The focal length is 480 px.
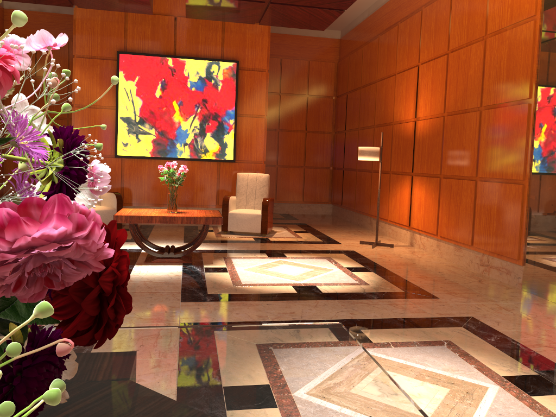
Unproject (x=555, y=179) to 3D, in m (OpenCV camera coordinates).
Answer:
(2.53, -0.09, 4.39)

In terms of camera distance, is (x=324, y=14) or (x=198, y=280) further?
(x=324, y=14)

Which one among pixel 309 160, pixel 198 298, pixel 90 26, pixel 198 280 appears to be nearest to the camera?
pixel 198 298

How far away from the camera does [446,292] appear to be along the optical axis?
15.0 feet

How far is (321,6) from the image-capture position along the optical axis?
21.2 ft

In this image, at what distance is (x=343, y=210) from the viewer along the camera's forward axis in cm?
1032

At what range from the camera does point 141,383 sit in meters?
0.91

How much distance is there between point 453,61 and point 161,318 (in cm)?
475

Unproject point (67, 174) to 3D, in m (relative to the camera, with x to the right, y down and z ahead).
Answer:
(-0.22, -0.02, 0.51)

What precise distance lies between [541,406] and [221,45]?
7.18 metres

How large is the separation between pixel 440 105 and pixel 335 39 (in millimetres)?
5087

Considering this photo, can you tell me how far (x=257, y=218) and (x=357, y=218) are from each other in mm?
2736

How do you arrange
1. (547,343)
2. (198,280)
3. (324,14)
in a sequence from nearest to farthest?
(547,343) < (198,280) < (324,14)

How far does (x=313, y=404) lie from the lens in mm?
859

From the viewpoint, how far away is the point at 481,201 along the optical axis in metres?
5.41

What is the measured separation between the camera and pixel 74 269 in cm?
35

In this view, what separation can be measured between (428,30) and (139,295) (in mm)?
5251

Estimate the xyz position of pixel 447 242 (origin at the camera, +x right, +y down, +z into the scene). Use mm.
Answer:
(2178, 692, 6197)

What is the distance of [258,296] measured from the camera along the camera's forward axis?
13.7ft

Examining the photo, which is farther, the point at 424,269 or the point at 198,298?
the point at 424,269

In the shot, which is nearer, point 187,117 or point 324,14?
point 324,14

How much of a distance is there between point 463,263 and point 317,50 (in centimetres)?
652

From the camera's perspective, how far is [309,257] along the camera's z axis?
5.98 m
